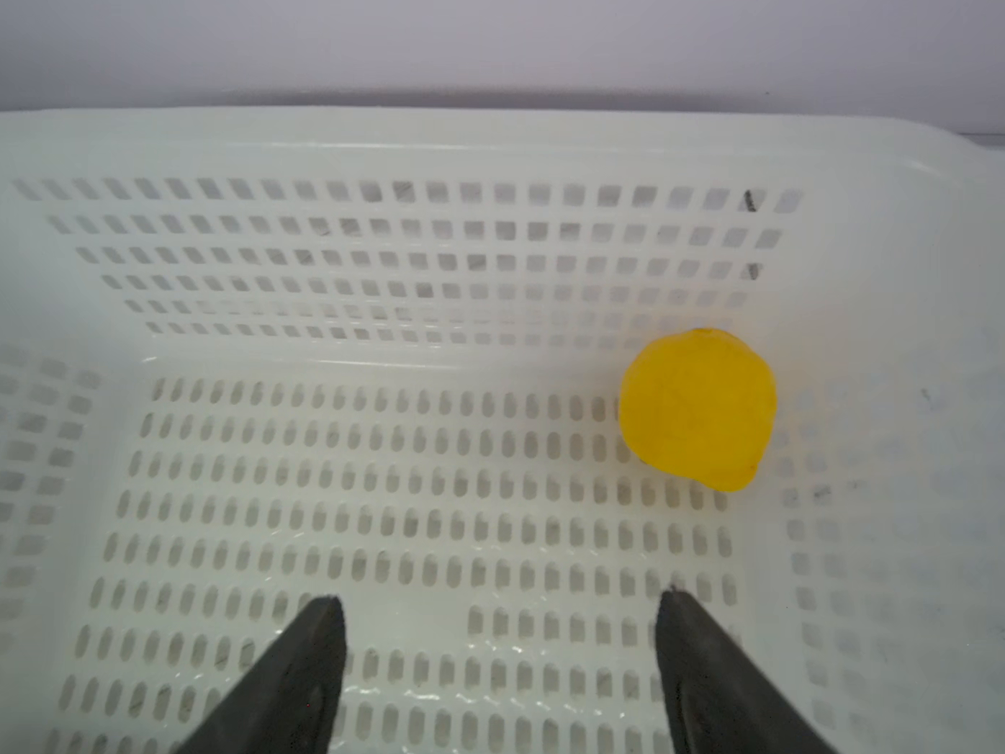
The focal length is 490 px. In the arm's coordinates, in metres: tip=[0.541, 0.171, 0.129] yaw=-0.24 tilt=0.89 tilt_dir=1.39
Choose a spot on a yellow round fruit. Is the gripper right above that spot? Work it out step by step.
Yellow round fruit: pixel (697, 399)
Where the gripper would land: (508, 596)
Gap right in the picture ≈ 0.068 m
Gap up in the picture ≈ 0.058 m
Picture right, in the arm's axes = (cos(yaw), sin(yaw)) = (cos(-0.24), sin(-0.24)) = (0.971, -0.238)
Picture up, in the arm's axes = (-sin(yaw), cos(yaw)) = (0.238, 0.971)
Move = gap right × picture right + gap up × picture up = 0.068 × (0.971, -0.238) + 0.058 × (0.238, 0.971) = (0.080, 0.040) m
Goal = tip + move = (0.541, 0.171) + (0.080, 0.040) = (0.621, 0.211) m
Length of the move = √(0.080² + 0.040²) = 0.089 m
Lined up (within 0.02 m)? 0.089 ≥ 0.02, so no
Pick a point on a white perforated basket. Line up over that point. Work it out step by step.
White perforated basket: pixel (217, 363)
Where the gripper would land: (508, 596)
Gap right in the picture ≈ -0.135 m
Gap up in the picture ≈ 0.094 m
Picture right, in the arm's axes = (cos(yaw), sin(yaw)) = (cos(-0.24), sin(-0.24)) = (0.971, -0.238)
Picture up, in the arm's axes = (-sin(yaw), cos(yaw)) = (0.238, 0.971)
Move = gap right × picture right + gap up × picture up = -0.135 × (0.971, -0.238) + 0.094 × (0.238, 0.971) = (-0.109, 0.123) m
Goal = tip + move = (0.541, 0.171) + (-0.109, 0.123) = (0.432, 0.294) m
Length of the move = √((-0.109)² + 0.123²) = 0.164 m
Lined up already (within 0.02 m)? 0.164 ≥ 0.02, so no
